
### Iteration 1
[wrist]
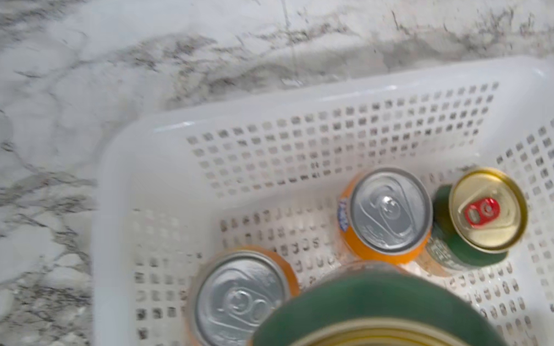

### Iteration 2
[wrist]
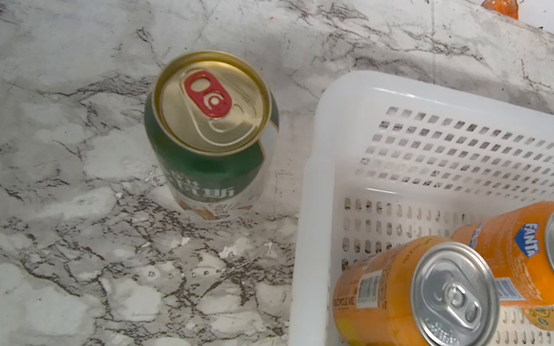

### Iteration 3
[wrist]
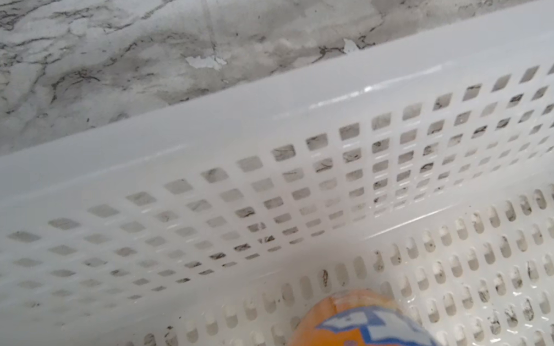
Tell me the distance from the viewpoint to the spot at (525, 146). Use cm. 15.0
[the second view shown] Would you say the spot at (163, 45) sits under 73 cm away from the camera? Yes.
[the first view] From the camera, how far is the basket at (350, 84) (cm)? 27.1
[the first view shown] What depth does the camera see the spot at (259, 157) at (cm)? 31.0
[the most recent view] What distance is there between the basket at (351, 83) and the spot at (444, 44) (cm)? 3.0
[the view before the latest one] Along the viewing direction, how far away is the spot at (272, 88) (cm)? 33.2
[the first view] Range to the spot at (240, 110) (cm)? 27.2
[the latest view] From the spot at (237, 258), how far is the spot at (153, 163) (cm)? 7.7
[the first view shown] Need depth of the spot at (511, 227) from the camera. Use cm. 21.1
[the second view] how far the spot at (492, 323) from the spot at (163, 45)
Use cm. 30.3
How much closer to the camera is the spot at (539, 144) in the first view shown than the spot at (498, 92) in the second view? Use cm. 11.3
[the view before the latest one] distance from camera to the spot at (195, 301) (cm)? 27.2
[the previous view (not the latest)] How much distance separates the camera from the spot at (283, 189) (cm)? 30.4
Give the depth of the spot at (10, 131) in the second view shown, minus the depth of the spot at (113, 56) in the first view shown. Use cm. -13.0
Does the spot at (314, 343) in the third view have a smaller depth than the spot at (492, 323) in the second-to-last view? Yes.
